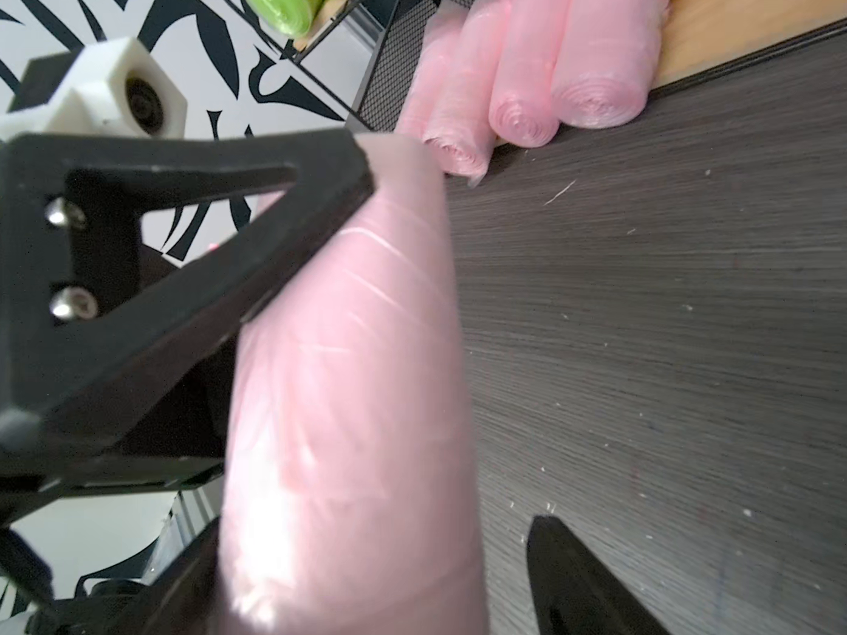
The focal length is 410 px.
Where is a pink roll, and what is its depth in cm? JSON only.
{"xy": [610, 50], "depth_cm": 21.7}
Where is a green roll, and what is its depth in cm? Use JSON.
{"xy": [282, 4], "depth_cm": 26.3}
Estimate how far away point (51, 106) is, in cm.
12.3
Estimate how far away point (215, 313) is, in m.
0.078
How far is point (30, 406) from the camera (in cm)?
6.5
